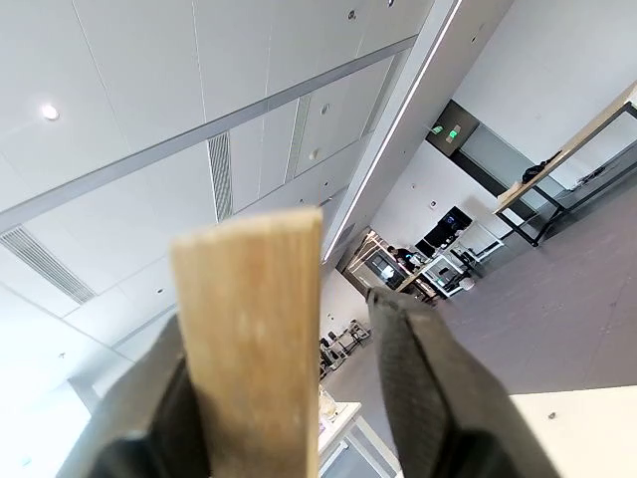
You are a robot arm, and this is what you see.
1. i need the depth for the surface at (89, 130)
It's roughly 139.9cm from the lens.
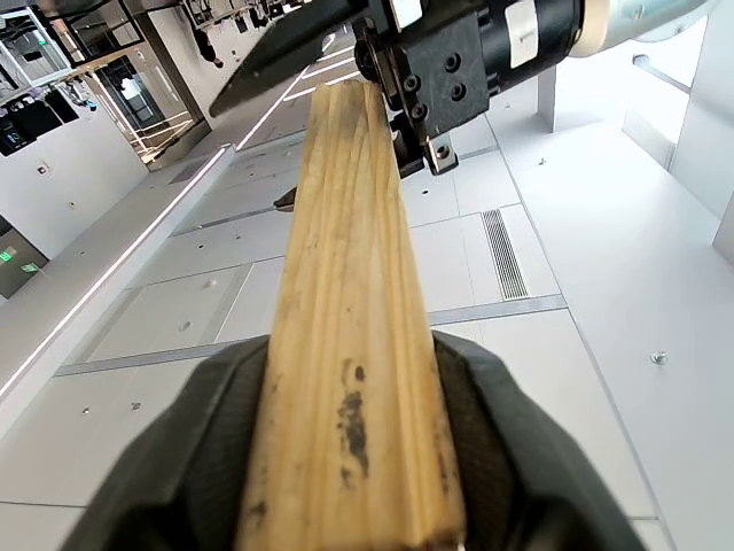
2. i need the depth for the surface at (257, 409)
It's roughly 7.6cm from the lens.
